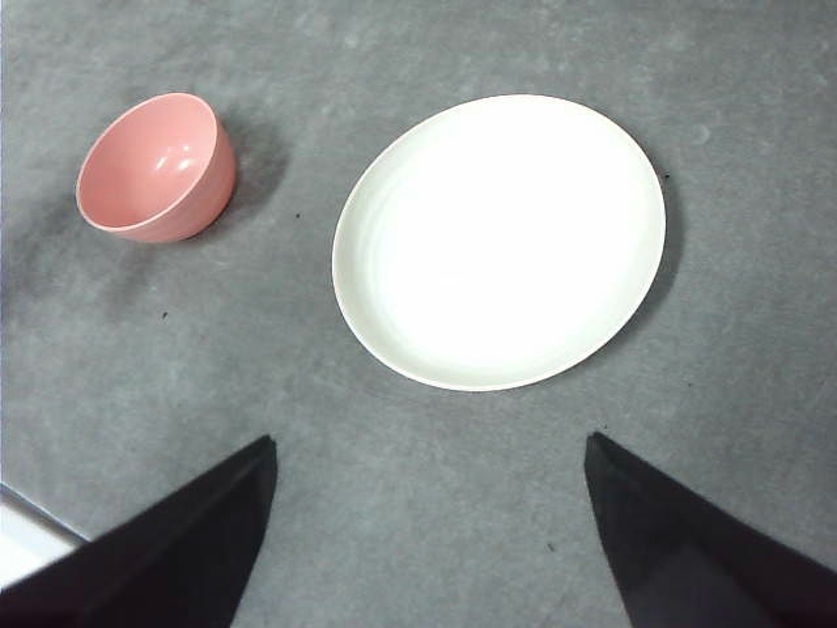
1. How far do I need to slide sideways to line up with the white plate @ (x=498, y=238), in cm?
4.4 centimeters right, approximately.
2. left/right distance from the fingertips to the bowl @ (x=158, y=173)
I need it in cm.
Just about 21.9 centimeters left.
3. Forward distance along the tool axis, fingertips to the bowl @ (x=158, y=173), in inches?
Still 15.2 inches.
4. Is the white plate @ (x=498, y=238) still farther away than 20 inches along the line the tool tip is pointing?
no
